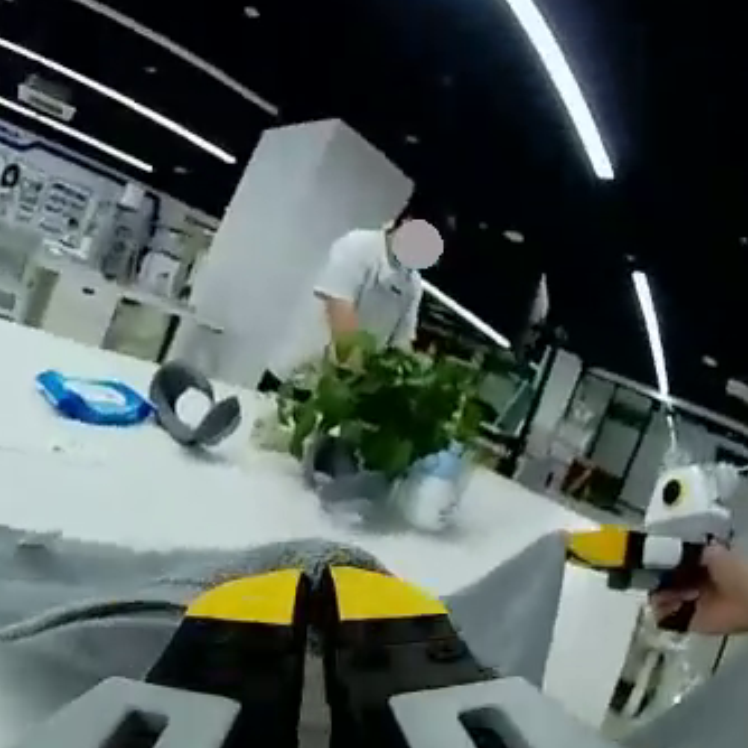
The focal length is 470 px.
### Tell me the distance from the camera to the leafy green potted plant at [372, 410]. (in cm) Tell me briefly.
78.4 cm.

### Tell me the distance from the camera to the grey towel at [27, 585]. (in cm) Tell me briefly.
24.8 cm.

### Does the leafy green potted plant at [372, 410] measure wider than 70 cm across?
nope

